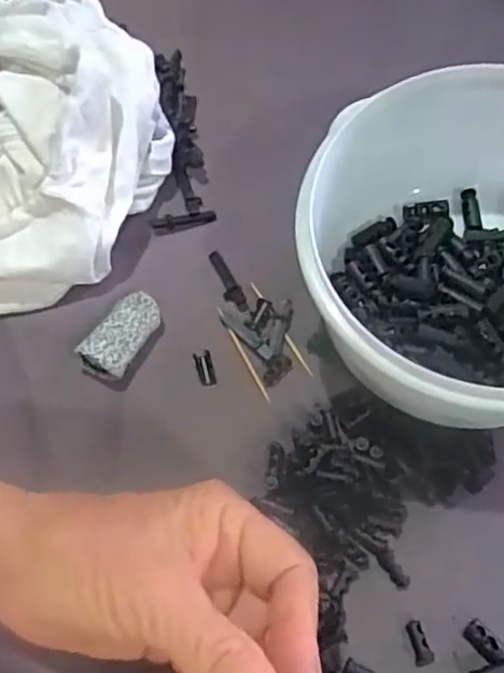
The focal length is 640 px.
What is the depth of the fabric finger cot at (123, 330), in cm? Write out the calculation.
Endpoints: (155, 300), (89, 372)
Physical span ≈ 5.0 cm
Span in pixels = sqrt((155 - 89)^2 + (372 - 300)^2) = 98 px
Depth = focal length * physical span / span in pixels = 640 * 5.0 / 98 = 32.7 cm
